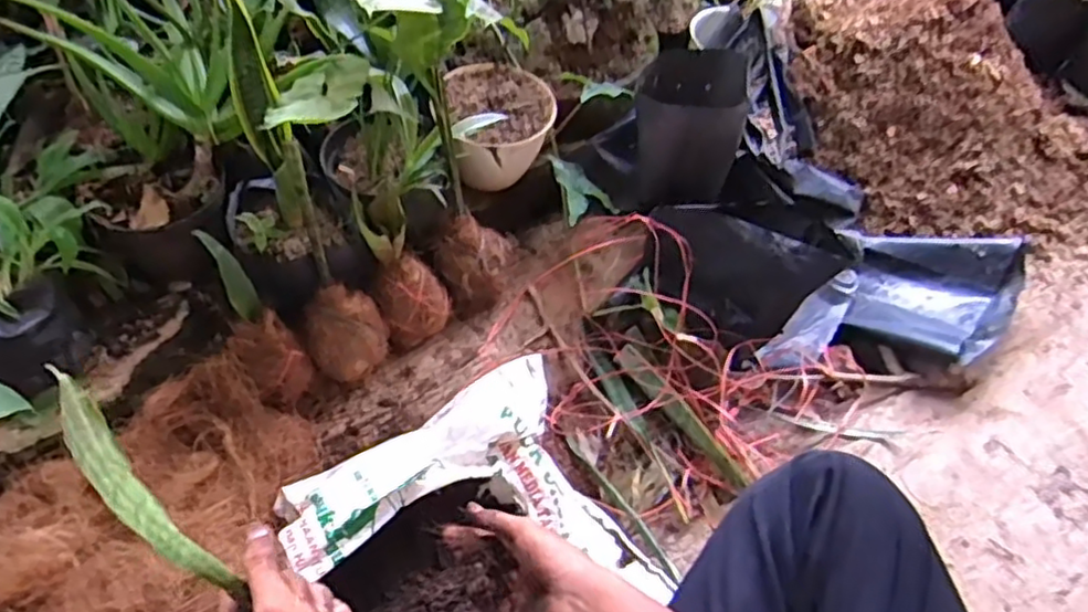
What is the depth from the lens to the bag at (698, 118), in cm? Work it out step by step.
Opposite edges: (691, 49), (691, 204)
True size across the view ≈ 19.7 cm
Size in the image = 204 - 49 = 155 px
Focal length ≈ 730 px
Depth = focal length · true size / size in the image = 730 · 19.7 / 155 = 92.8 cm
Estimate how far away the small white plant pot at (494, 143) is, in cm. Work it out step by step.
Opposite edges: (493, 63), (493, 193)
True size across the view ≈ 16.2 cm
Size in the image = 193 - 63 = 130 px
Depth = focal length · true size / size in the image = 730 · 16.2 / 130 = 91.0 cm
